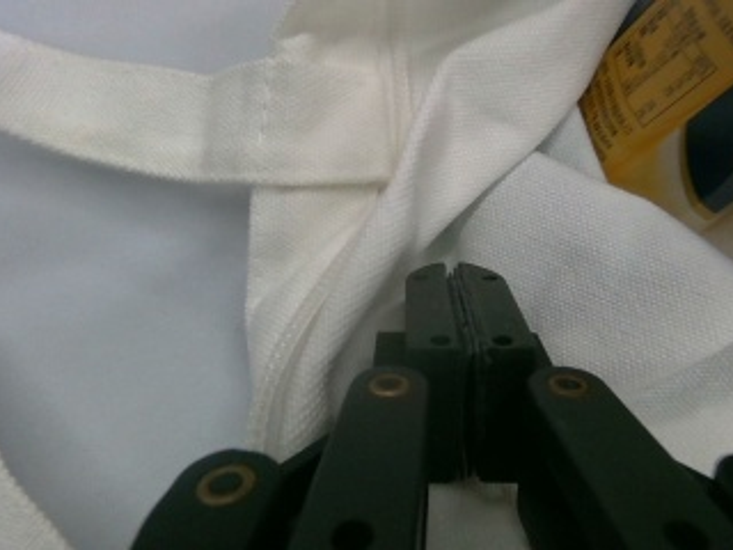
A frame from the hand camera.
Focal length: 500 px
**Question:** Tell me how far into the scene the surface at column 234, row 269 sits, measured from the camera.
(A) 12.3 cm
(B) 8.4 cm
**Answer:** A

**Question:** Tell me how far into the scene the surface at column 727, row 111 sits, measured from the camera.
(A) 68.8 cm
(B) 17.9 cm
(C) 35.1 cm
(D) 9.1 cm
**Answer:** D

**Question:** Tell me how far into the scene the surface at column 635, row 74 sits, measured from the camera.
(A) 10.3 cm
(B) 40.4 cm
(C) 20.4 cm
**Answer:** A

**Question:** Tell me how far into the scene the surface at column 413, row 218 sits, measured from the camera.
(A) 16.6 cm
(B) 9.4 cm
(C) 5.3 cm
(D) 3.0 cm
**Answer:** B

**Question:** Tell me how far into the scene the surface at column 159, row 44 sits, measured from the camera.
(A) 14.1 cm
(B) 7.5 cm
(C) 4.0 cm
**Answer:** A

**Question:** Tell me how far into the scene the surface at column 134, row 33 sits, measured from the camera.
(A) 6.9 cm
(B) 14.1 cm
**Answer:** B

